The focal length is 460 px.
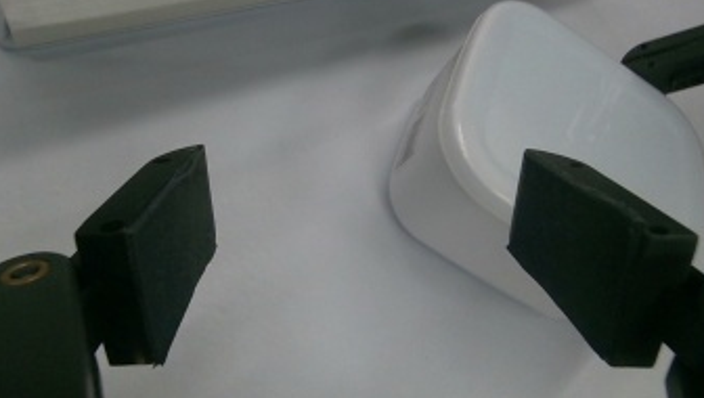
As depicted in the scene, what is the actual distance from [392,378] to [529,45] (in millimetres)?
152

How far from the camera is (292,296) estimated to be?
0.579 ft

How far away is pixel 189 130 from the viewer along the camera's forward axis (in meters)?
0.187

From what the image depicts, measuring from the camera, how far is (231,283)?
0.169 meters

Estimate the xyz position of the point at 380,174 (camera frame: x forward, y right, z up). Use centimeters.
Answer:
(21.8, 1.3, 1.2)

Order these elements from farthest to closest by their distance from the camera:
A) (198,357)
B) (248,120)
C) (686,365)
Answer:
1. (248,120)
2. (198,357)
3. (686,365)

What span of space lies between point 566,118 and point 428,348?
11.2 centimetres

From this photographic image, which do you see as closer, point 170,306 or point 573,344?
point 170,306

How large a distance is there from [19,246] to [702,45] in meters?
0.291

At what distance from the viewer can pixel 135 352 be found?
7.6 centimetres

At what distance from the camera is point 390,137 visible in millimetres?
230

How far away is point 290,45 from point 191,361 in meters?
0.155

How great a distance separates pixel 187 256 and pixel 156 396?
0.261 ft

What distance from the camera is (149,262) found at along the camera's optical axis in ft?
0.245

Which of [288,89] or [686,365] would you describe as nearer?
[686,365]

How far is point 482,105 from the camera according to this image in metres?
0.175

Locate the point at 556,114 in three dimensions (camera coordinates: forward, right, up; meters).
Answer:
(0.189, 0.084, 0.035)

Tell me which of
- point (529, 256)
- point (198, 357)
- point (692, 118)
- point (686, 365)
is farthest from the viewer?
point (692, 118)

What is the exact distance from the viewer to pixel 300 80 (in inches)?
8.71

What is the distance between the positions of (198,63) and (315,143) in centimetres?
6.4

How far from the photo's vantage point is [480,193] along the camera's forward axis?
0.532 ft

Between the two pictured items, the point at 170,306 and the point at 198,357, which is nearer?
the point at 170,306

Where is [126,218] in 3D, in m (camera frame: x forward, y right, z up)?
(0.072, -0.037, -0.003)
